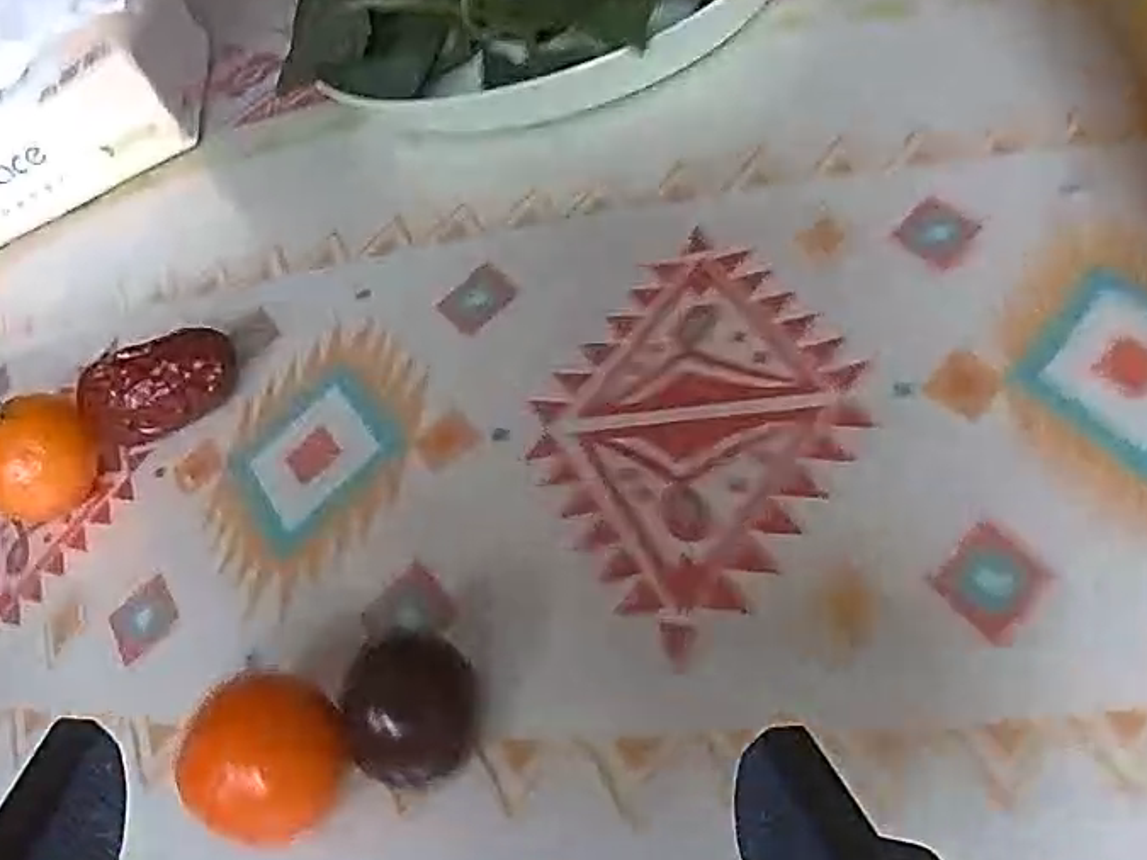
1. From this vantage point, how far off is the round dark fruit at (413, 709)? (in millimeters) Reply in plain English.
The round dark fruit at (413, 709) is at a depth of 173 millimeters.
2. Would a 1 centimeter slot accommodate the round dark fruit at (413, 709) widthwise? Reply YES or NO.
NO
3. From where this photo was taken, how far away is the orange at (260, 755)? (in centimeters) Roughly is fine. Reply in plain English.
The camera is separated from the orange at (260, 755) by 17 centimeters.
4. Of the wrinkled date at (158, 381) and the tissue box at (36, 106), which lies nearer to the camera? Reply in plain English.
When the wrinkled date at (158, 381) and the tissue box at (36, 106) are compared by distance to the camera, the closer is the wrinkled date.
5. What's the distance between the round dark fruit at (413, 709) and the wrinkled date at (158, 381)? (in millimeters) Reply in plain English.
The segment joining the round dark fruit at (413, 709) and the wrinkled date at (158, 381) has a length of 132 millimeters.
